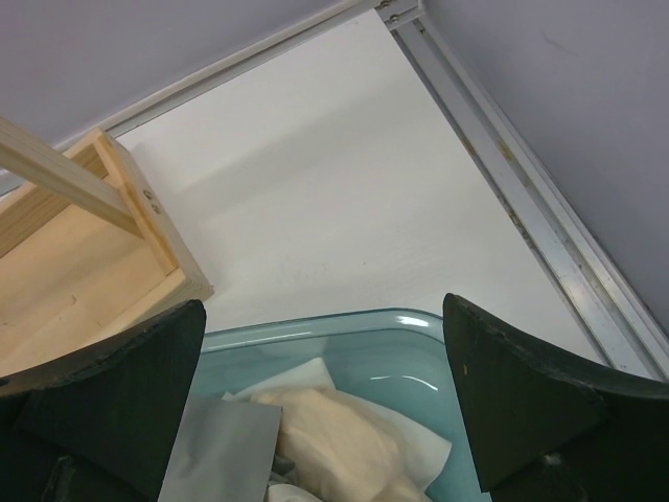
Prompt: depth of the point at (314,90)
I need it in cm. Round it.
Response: Its depth is about 48 cm.

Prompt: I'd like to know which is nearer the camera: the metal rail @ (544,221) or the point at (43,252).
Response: The metal rail @ (544,221) sits closer.

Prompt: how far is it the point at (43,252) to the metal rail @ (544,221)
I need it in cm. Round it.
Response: Just about 55 cm.

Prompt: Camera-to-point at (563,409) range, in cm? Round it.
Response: Roughly 7 cm from the viewpoint.

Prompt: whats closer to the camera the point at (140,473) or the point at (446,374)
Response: The closer one is the point at (140,473).

